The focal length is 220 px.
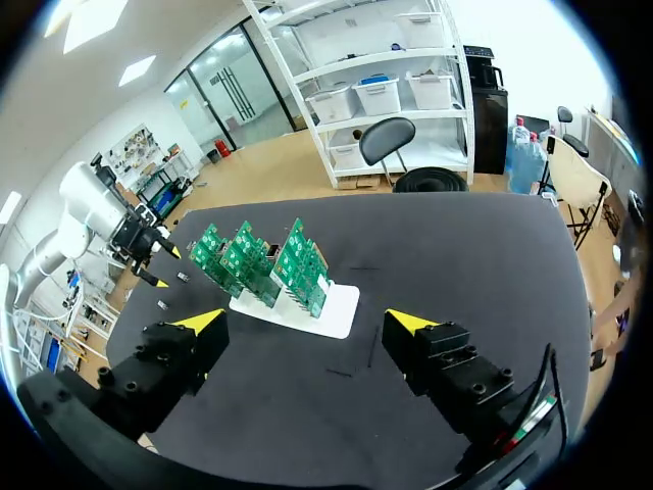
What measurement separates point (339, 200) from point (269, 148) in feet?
10.36

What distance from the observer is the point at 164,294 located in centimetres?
47.5

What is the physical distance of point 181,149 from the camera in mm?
3672

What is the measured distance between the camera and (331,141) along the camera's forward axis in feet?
5.16

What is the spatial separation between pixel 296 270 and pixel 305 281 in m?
0.02

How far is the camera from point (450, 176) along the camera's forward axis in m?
0.70

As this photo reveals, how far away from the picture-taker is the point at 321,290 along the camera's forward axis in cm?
27.0

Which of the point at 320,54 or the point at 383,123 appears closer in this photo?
the point at 383,123

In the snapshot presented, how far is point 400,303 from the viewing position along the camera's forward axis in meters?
0.26

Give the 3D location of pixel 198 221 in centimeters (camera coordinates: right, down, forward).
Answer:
(-39.9, -6.0, 67.5)

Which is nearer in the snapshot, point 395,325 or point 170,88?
point 395,325

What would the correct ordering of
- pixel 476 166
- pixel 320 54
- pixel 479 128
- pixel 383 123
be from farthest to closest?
pixel 320 54
pixel 476 166
pixel 479 128
pixel 383 123

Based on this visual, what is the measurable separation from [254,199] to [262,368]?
210.3 cm

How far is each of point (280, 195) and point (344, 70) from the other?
4.296 feet

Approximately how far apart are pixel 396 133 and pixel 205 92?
13.406 feet

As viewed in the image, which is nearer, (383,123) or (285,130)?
(383,123)

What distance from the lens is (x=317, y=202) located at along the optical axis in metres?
0.48

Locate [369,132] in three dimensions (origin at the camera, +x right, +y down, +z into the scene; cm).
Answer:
(21.8, -40.9, 73.9)

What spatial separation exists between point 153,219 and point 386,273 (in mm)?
3399

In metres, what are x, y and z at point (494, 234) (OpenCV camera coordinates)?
(0.290, -0.006, 0.255)

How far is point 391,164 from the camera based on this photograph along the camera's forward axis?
1498 mm

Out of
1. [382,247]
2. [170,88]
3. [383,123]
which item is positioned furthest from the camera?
[170,88]

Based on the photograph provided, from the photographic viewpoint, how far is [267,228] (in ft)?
1.60
